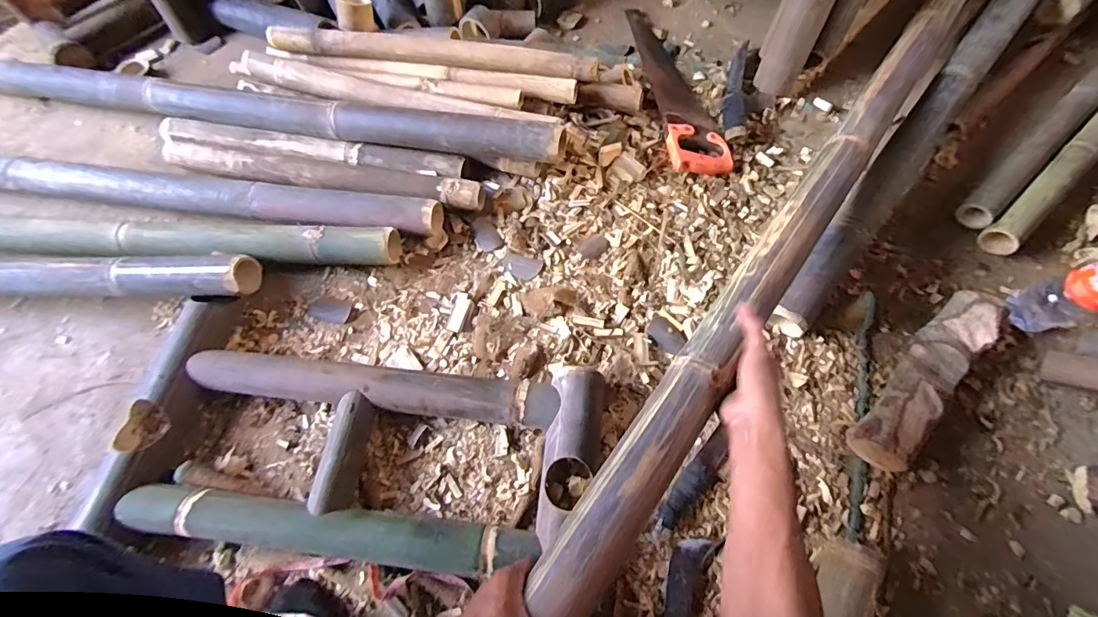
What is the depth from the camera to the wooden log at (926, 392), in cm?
71.1
